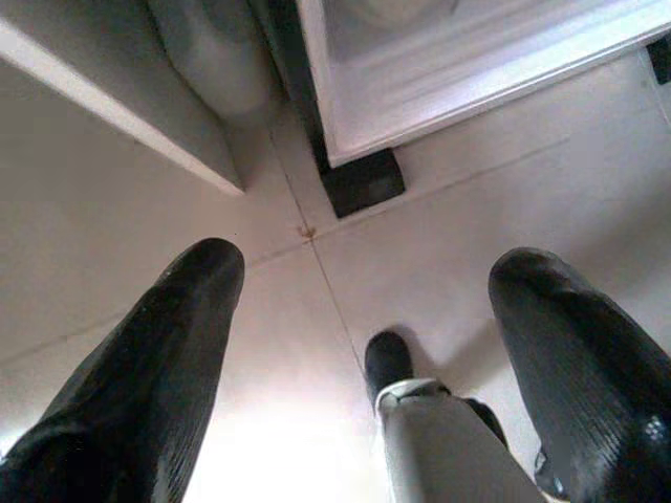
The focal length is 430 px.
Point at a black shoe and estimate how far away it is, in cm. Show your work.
Location: (388, 355)
Opposite edges: (365, 370), (411, 363)
Apparent size = √((411 − 365)² + (370 − 363)²) = 47 px
Actual size ≈ 6.6 cm
Depth = focal length × actual size / apparent size = 430 × 6.6 / 47 = 60.4 cm
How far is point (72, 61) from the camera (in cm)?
26.3
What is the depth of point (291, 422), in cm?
63.3
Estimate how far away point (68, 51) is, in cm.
26.4
